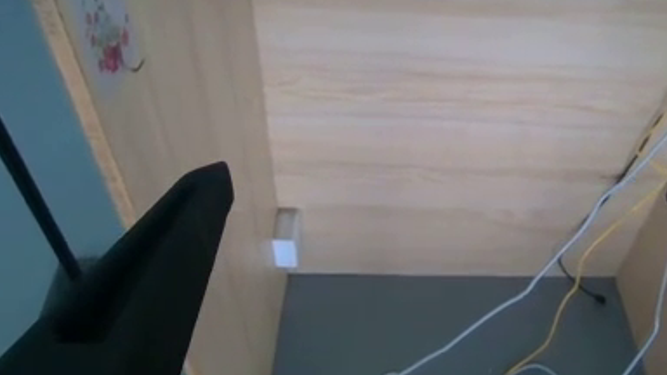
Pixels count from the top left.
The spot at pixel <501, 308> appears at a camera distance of 118.7 cm.
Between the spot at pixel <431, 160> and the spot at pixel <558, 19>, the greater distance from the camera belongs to the spot at pixel <431, 160>.
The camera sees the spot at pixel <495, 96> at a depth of 91.8 cm.
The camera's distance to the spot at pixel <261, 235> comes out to 99.0 cm.
